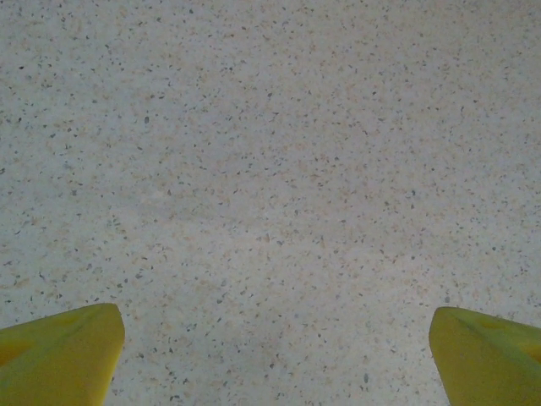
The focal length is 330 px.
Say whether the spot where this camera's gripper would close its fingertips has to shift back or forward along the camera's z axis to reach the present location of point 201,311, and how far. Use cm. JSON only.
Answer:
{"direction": "forward", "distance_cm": 11.5}

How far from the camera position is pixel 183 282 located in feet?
0.692

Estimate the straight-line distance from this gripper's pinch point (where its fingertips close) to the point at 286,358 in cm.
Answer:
13.5

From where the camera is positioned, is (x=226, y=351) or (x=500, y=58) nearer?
(x=226, y=351)

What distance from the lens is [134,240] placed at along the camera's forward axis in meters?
0.212

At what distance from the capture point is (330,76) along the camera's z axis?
0.908 ft

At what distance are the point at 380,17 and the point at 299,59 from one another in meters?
0.101

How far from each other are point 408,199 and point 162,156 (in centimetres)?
18.9

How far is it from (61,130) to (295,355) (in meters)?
0.217

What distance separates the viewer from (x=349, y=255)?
0.238 metres

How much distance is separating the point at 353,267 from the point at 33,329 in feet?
0.651

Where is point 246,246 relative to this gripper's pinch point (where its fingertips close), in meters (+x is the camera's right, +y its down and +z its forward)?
(-0.018, -0.004, 0.132)

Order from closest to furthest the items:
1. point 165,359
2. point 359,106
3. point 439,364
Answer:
1. point 439,364
2. point 165,359
3. point 359,106

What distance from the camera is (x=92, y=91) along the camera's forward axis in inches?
9.20

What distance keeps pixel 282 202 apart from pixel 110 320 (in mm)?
163

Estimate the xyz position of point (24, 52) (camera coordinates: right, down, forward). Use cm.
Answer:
(-17.5, -10.7, 23.2)

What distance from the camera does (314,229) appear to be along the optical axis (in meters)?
0.238

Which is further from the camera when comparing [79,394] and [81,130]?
[81,130]

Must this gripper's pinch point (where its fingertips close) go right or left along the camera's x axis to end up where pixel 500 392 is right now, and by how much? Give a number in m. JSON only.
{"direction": "right", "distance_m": 0.045}

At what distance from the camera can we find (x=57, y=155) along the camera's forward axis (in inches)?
8.55

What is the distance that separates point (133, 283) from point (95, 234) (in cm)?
4.0

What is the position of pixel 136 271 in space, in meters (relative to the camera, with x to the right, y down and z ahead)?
(-0.085, 0.043, 0.208)

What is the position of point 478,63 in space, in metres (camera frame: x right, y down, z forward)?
(0.201, -0.134, 0.315)

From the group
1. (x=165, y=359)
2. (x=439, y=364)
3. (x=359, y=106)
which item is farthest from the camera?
(x=359, y=106)

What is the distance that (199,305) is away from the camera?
209 mm

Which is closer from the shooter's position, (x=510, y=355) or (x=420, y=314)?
(x=510, y=355)

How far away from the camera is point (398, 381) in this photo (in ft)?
0.722
